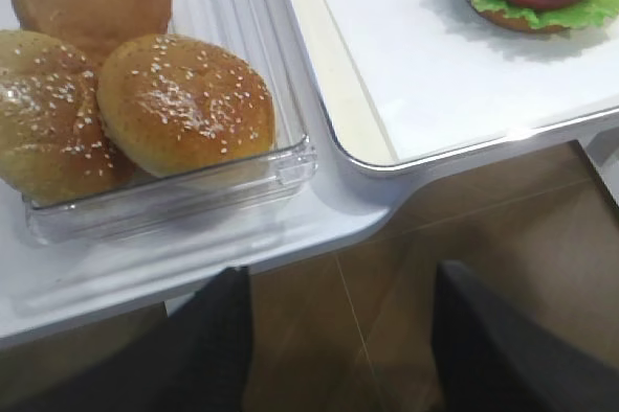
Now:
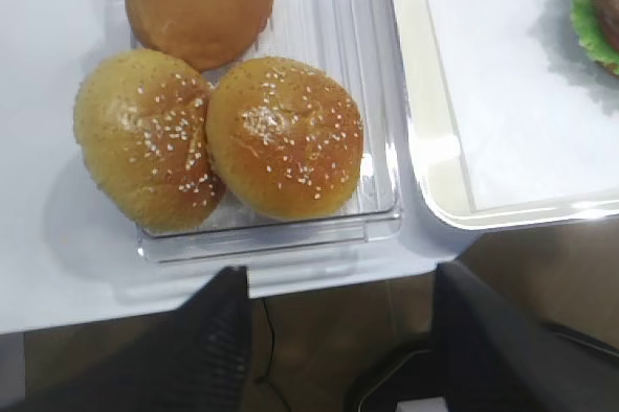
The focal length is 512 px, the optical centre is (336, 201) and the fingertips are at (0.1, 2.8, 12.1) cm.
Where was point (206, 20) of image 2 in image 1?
[99, 13]
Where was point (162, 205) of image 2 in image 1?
[48, 167]
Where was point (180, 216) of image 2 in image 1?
[72, 186]
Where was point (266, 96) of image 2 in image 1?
[157, 55]
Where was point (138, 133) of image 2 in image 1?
[15, 89]
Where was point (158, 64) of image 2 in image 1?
[41, 37]
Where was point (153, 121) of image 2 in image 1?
[32, 79]
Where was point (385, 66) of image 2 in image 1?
[287, 49]
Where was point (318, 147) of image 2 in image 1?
[219, 103]
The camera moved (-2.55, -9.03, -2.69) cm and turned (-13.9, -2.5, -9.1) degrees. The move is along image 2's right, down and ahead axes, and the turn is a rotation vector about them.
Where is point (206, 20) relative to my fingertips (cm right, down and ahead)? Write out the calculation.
Match in image 1: (99, 13)
Lens distortion: small
Corrected for the turn = (99, 13) rotated by (13.9, 2.5, 9.1) degrees = (141, -179)
Parallax in y = -179 - 20 = -199 px
Pixels from centre = -179 - 201 = -380 px
Depth = (focal length * move down - pixels from centre * move ahead) / parallax = (512 * (-9.03) - (-380) * (-2.69)) / (-199) = (-4623.36 - 1022.2) / (-199) = -5645.56 / (-199) = 28.4 cm
Right of the camera = (x - centre x) * depth / focal length = (206 - 336) * 28.4 / 512 = -7.2 cm
Down from the camera = (y - centre y) * depth / focal length = (20 - 201) * 28.4 / 512 = -10.0 cm
Offset = (right, down, depth) - fingertips = (-7.2, -10.0, 28.4) - (0.1, 2.8, 12.1) = (-7.3, -12.8, 16.3) cm
Between the fingers? no
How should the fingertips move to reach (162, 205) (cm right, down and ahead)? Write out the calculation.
Match in image 1: (48, 167)
Lens distortion: small
Corrected for the turn = (48, 167) rotated by (13.9, 2.5, 9.1) degrees = (80, -6)
Parallax in y = -6 - 205 = -211 px
Pixels from centre = -6 - 201 = -207 px
Depth = (focal length * move down - pixels from centre * move ahead) / parallax = (512 * (-9.03) - (-207) * (-2.69)) / (-211) = (-4623.36 - 556.83) / (-211) = -5180.19 / (-211) = 24.6 cm
Right of the camera = (x - centre x) * depth / focal length = (162 - 336) * 24.6 / 512 = -8.4 cm
Down from the camera = (y - centre y) * depth / focal length = (205 - 201) * 24.6 / 512 = 0.2 cm
Offset = (right, down, depth) - fingertips = (-8.4, 0.2, 24.6) - (0.1, 2.8, 12.1) = (-8.5, -2.6, 12.5) cm
Between the fingers? no
